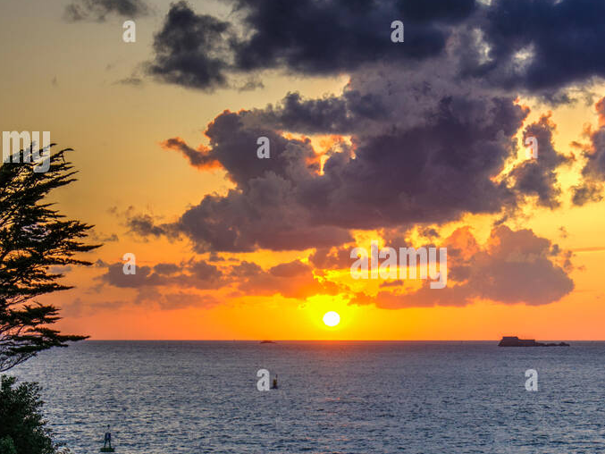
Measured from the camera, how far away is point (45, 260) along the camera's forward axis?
147ft

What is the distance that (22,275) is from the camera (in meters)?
43.9

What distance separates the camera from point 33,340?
44217 millimetres

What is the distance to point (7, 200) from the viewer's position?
44.5m

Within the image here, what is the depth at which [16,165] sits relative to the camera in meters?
44.5

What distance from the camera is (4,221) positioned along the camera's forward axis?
44.6 metres

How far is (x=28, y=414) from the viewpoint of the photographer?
31430mm

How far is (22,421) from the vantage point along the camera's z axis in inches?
1207

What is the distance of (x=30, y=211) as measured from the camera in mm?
44788
